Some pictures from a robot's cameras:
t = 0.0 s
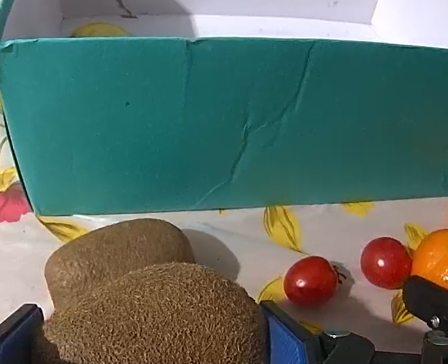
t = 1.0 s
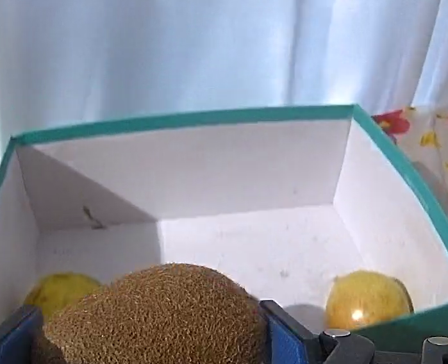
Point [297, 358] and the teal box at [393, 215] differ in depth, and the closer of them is point [297, 358].
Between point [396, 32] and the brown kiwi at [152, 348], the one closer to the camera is the brown kiwi at [152, 348].
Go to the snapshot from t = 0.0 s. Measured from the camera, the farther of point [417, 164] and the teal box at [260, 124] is point [417, 164].
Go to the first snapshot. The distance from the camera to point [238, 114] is 20.8 cm.
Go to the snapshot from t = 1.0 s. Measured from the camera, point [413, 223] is 33.1 cm away.
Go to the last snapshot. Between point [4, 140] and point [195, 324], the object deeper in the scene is point [4, 140].
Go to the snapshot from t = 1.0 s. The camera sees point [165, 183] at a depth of 41.0 cm.
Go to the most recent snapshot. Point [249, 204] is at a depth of 44.2 cm.
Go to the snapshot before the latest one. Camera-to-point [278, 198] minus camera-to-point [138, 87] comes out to 7.6 cm.
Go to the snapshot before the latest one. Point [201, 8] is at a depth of 38.9 cm.
